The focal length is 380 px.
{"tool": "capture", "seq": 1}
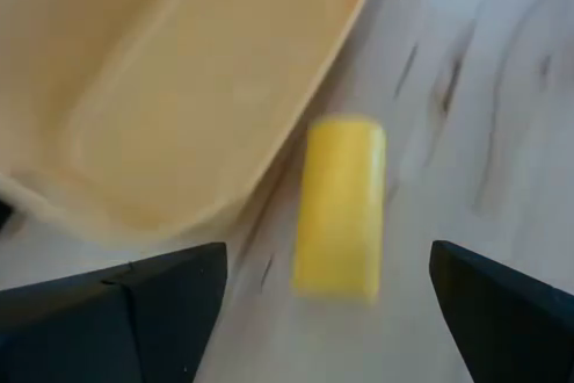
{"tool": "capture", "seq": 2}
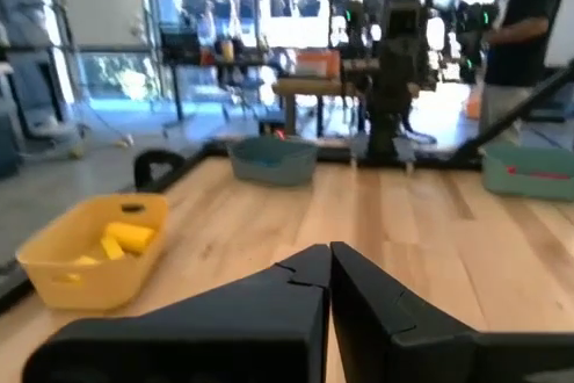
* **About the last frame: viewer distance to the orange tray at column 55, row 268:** 13in
